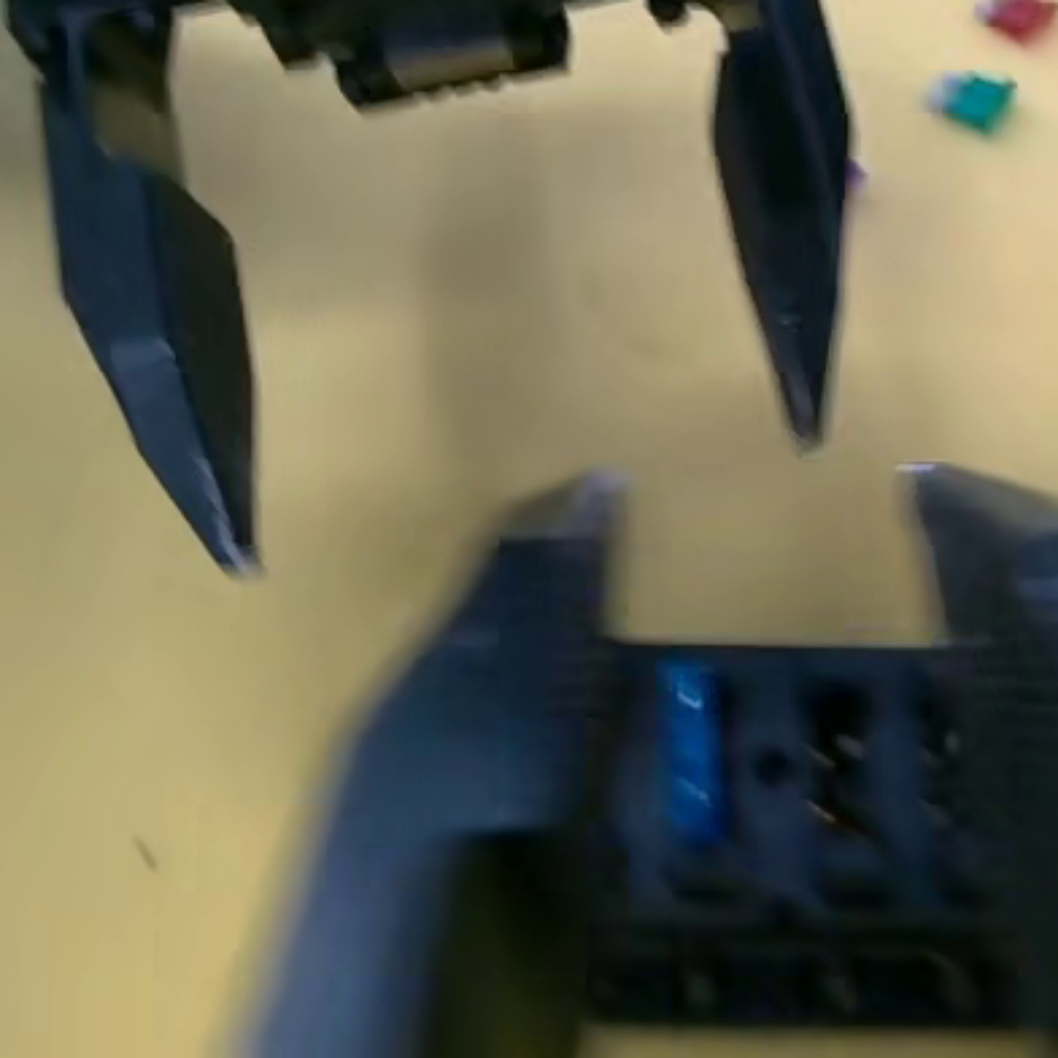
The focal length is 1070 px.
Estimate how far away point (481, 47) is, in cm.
16.8
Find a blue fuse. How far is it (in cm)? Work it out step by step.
Position in the image: (692, 740)
Endpoints: (689, 664), (698, 847)
Apparent span = √((698 − 689)² + (847 − 664)²) = 183 px
Real span ≈ 2.2 cm
Depth = focal length × real span / apparent span = 1070 × 2.2 / 183 = 12.9 cm
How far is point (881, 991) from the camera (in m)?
0.127
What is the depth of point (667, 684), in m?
0.138
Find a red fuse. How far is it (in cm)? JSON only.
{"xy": [1016, 12], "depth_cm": 28.4}
